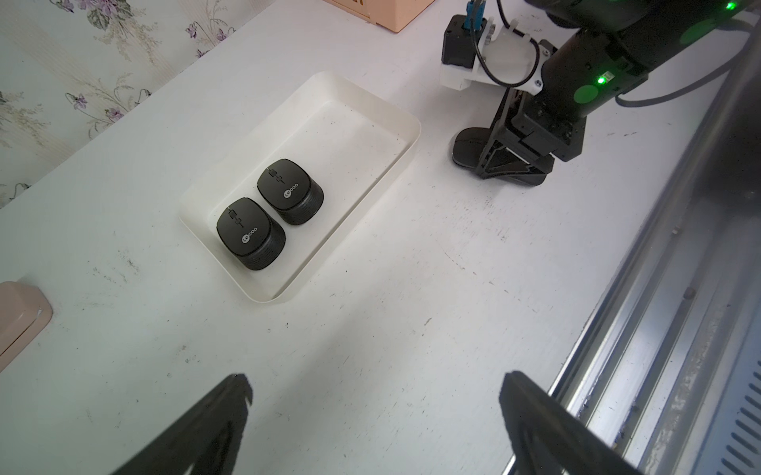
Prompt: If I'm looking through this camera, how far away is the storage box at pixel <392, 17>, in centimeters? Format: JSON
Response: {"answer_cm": 42.9}

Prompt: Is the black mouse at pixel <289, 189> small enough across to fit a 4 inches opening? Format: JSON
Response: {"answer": true}

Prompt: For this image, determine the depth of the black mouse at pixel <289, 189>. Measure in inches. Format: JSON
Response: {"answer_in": 12.6}

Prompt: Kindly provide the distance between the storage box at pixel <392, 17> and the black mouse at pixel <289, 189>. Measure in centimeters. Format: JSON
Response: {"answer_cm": 32.5}

